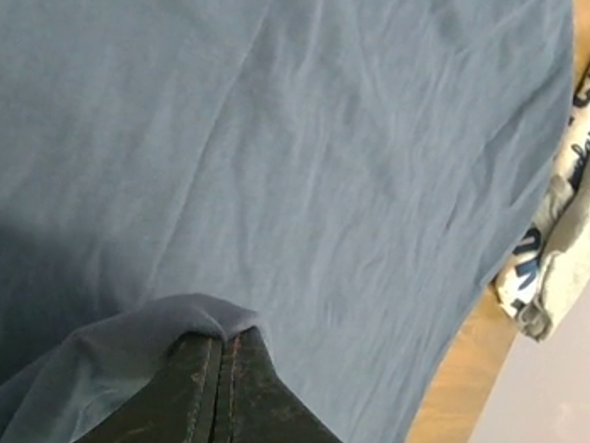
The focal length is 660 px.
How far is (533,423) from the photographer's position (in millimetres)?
823

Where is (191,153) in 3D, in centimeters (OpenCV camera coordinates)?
(-3.3, -2.1, 20.8)

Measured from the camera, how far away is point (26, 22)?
0.15m

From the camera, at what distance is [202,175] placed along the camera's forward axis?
0.22 m

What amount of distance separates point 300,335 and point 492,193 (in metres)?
0.23

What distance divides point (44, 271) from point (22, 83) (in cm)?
5.1

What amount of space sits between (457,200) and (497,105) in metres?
0.06

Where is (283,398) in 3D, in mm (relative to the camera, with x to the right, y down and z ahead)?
(-2, 25, 94)

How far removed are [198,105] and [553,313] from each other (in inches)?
22.61

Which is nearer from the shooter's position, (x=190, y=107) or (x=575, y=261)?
(x=190, y=107)

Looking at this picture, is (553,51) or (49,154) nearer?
(49,154)

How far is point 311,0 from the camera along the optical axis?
0.770 feet

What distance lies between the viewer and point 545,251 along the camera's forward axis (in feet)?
1.93

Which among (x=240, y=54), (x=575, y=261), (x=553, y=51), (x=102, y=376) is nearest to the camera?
(x=102, y=376)

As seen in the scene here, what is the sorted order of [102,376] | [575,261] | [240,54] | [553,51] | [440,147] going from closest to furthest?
[102,376], [240,54], [440,147], [553,51], [575,261]

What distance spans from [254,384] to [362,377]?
32.2cm

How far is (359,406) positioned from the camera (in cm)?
42.2

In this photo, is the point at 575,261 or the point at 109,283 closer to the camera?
the point at 109,283

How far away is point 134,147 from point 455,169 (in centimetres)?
27.6

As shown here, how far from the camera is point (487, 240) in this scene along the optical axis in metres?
0.51

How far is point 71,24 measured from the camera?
15.7 centimetres

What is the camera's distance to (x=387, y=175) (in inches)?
13.27

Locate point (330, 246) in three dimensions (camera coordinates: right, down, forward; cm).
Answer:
(1.6, 1.2, 31.2)
